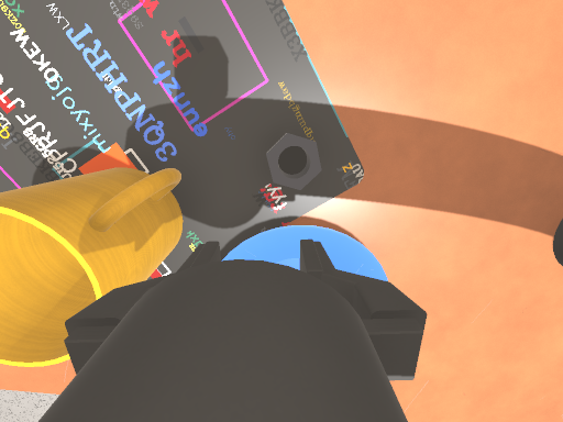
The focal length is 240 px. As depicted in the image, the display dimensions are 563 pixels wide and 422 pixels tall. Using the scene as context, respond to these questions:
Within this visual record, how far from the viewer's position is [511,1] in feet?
0.579

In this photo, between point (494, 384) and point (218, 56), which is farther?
point (494, 384)

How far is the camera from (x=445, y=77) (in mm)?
190

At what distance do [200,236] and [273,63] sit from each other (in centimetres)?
15.6

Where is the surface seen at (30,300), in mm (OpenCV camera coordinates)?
(-160, 57, 156)

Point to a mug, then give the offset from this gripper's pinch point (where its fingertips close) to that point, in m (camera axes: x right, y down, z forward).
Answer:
(105, 253), offset (-0.077, -0.004, -0.010)

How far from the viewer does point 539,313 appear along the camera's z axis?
0.263 meters

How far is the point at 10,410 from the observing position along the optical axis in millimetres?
1388

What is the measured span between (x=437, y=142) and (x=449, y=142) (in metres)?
0.010

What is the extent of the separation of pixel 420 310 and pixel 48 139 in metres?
0.272

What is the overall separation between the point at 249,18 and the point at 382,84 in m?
0.110

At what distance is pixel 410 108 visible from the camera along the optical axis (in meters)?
0.196

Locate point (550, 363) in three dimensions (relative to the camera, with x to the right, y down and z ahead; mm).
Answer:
(313, 178, 285)

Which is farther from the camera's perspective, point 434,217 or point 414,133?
point 434,217

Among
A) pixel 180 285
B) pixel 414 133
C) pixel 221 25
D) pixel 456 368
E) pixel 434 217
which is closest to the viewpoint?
pixel 180 285

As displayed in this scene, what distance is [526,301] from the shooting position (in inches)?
10.14

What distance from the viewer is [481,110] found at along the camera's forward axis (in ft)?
0.651

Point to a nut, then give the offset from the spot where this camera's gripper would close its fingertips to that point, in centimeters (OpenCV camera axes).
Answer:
(310, 170), offset (3.4, -5.6, 5.6)

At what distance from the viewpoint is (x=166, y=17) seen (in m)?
0.173
